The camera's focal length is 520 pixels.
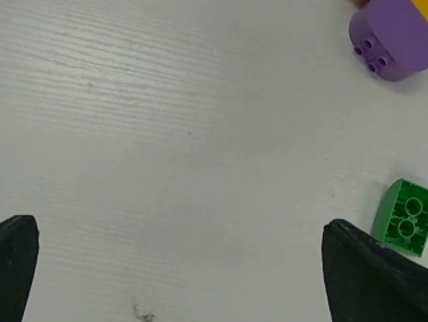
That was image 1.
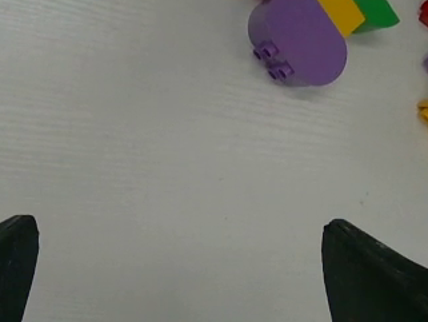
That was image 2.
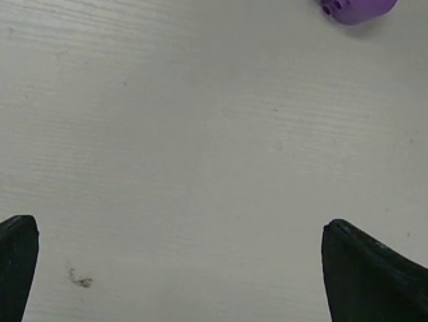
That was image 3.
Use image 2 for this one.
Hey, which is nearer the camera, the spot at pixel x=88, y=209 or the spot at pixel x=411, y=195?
the spot at pixel x=88, y=209
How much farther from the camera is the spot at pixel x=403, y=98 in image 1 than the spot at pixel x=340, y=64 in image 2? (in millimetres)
73 mm
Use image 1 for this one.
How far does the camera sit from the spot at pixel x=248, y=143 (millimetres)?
373 mm
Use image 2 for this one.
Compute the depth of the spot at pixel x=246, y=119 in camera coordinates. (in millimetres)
341 mm
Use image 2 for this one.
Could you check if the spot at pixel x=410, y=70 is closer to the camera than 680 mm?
yes
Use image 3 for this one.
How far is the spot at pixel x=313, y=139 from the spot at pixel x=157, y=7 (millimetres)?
137 mm
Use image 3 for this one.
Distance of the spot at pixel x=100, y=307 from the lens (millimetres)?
334 mm
